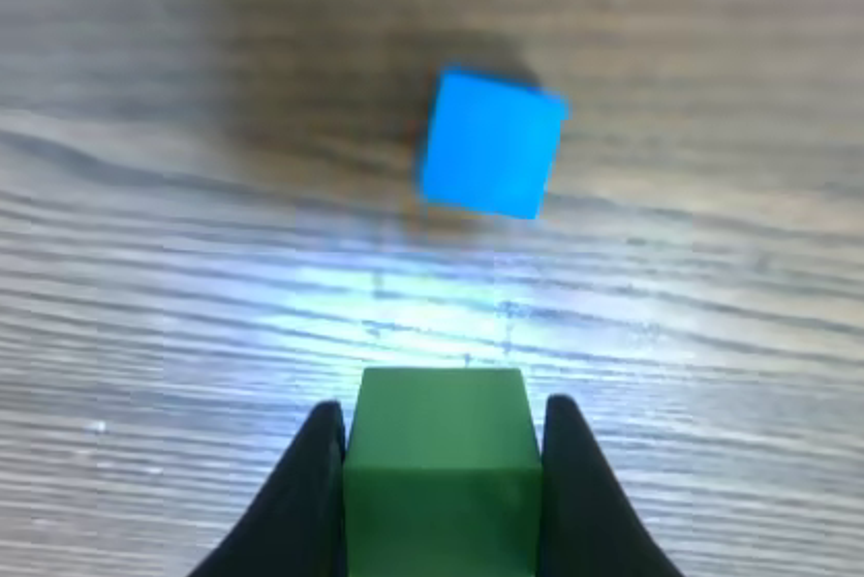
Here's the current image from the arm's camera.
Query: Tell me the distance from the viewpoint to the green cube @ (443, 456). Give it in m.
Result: Close to 0.085 meters.
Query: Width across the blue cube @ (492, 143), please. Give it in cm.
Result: roughly 2.7 centimeters
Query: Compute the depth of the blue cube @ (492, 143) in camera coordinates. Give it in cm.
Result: About 14.0 centimeters.
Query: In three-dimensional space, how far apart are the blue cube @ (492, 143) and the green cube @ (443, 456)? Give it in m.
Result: Estimated: 0.073 meters.
